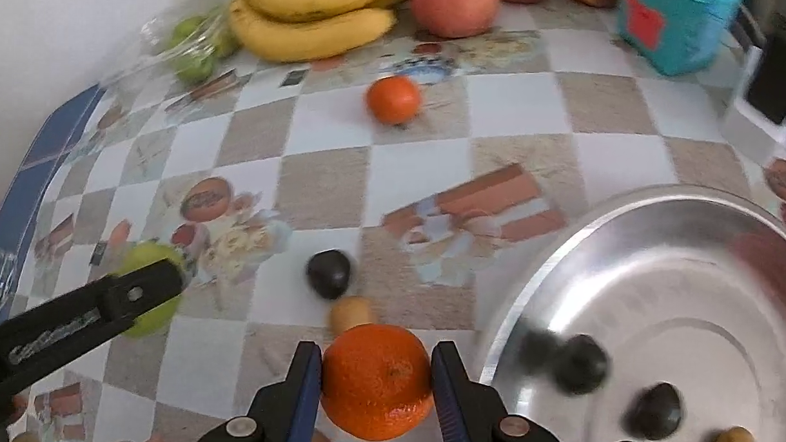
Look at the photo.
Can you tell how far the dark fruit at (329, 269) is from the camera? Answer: 212 millimeters.
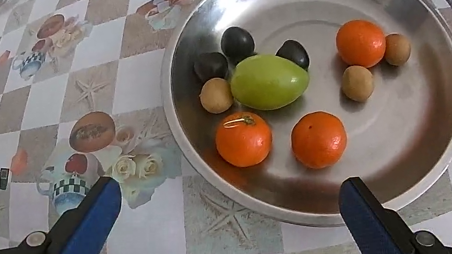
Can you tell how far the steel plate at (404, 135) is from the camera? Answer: 181 millimeters.
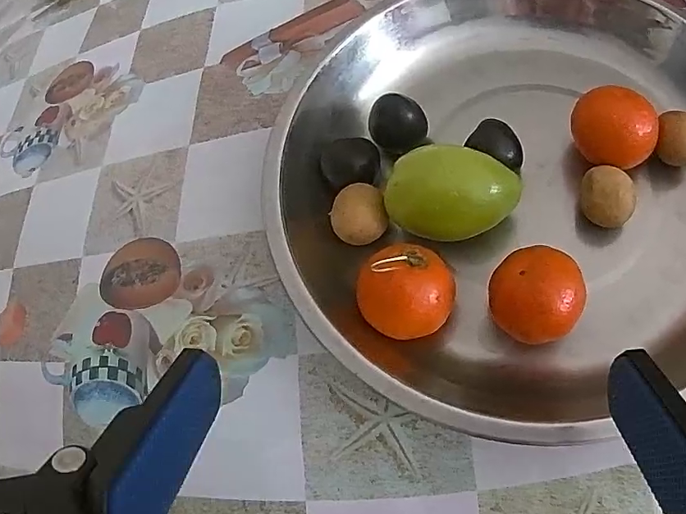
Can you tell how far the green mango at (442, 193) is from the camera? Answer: 193 millimeters.
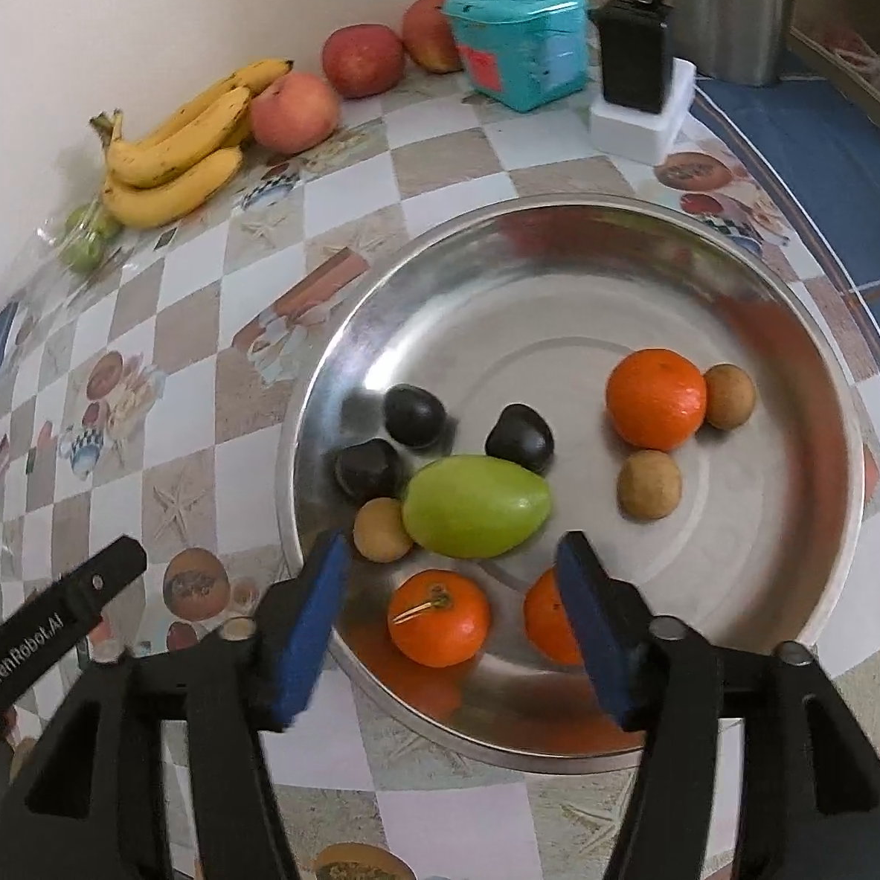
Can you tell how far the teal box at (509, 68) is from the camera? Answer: 233 millimeters.
